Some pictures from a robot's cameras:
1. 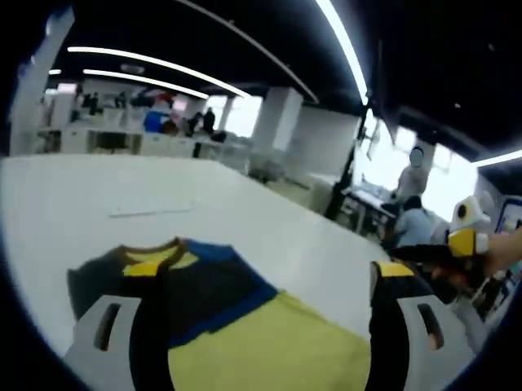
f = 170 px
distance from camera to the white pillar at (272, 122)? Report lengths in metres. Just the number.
4.27

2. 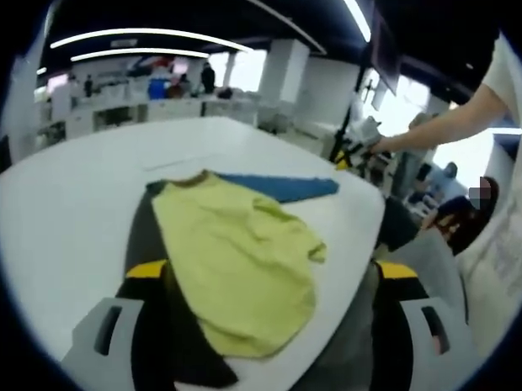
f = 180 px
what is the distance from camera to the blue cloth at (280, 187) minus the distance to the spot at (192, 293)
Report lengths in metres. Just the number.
0.31

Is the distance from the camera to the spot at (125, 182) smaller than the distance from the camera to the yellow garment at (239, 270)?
No

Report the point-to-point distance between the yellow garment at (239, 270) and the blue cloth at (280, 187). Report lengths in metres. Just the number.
0.30

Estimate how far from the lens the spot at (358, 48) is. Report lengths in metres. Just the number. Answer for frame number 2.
2.67

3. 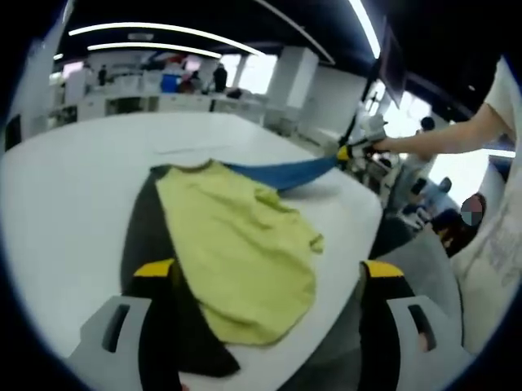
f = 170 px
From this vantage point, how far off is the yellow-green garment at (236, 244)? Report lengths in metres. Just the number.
0.26

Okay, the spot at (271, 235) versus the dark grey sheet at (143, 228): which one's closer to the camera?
dark grey sheet at (143, 228)

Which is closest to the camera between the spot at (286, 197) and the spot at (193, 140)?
spot at (286, 197)

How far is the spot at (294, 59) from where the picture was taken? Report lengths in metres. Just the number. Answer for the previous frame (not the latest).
3.40

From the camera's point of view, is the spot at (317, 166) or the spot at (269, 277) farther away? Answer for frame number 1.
spot at (317, 166)

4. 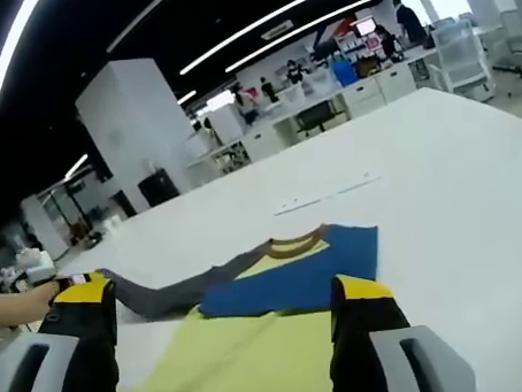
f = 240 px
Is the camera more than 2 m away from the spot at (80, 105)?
Yes

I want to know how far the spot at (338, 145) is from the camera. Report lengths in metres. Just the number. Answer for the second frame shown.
0.96

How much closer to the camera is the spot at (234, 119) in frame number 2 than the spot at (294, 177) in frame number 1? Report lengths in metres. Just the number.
3.17

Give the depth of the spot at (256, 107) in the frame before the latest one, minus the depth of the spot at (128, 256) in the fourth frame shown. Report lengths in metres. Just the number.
1.53

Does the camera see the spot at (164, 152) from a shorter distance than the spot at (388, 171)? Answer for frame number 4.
No

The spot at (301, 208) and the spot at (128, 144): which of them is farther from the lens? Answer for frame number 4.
spot at (128, 144)

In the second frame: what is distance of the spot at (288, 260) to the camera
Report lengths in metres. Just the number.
0.29

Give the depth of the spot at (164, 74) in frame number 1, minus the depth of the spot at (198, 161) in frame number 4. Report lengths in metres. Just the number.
1.87

